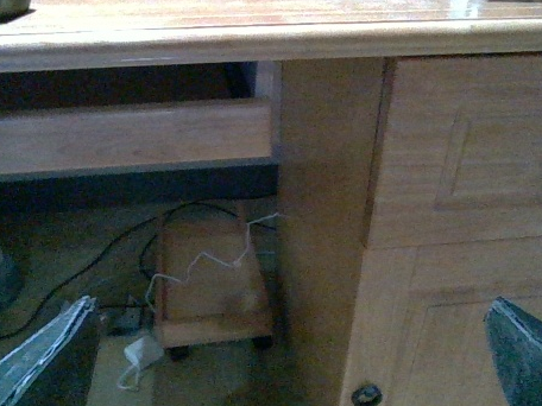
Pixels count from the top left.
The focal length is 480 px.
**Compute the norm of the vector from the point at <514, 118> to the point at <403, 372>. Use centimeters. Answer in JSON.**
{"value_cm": 34.0}

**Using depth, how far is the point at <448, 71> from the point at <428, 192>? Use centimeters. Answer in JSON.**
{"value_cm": 11.6}

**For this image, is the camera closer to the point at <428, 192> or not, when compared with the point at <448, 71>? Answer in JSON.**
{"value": false}

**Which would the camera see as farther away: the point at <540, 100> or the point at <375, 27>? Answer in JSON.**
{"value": "point at <540, 100>"}

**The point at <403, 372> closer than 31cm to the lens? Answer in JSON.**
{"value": false}

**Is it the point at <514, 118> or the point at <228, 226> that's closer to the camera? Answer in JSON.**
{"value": "point at <514, 118>"}

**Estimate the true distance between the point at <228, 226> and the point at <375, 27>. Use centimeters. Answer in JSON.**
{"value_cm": 94.1}

